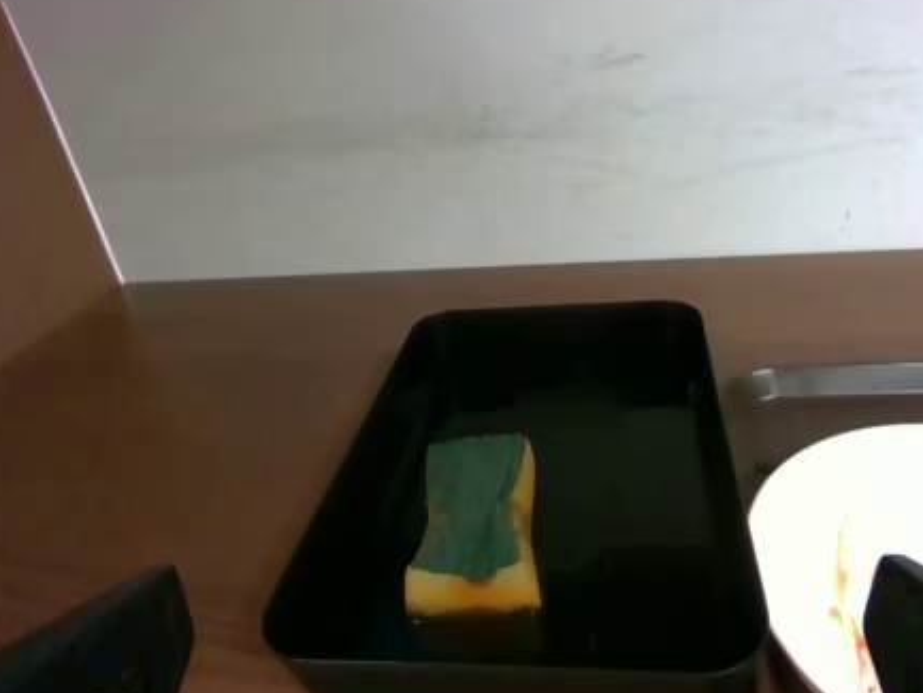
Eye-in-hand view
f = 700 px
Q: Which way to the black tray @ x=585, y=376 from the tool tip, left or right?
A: right
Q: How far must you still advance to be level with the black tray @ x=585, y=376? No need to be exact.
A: 34 centimetres
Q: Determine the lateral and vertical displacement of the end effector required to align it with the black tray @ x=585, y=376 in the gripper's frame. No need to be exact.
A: right: 3 centimetres, down: 14 centimetres
